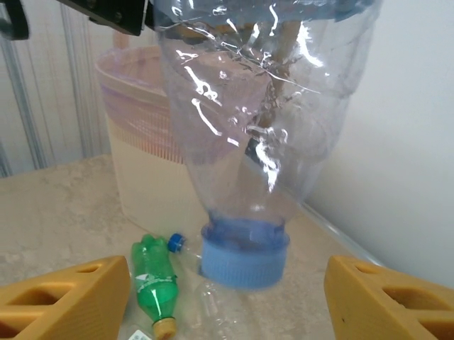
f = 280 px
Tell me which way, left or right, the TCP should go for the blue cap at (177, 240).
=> left
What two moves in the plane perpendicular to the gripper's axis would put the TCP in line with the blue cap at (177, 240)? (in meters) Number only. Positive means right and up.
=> [-0.089, -0.264]
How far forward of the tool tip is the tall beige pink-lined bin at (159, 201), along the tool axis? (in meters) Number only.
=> 0.334
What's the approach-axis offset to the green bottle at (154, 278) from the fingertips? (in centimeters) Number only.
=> 22.3
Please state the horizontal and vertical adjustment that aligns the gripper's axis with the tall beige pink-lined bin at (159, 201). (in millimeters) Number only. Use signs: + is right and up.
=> [-117, -195]
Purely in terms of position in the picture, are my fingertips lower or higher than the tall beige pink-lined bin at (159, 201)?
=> lower
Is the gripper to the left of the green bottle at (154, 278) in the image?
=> no
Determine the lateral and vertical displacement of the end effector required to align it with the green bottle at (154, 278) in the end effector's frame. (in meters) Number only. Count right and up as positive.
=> [-0.107, -0.256]
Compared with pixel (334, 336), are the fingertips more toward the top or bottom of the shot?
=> top
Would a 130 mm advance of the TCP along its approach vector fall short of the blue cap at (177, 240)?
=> yes
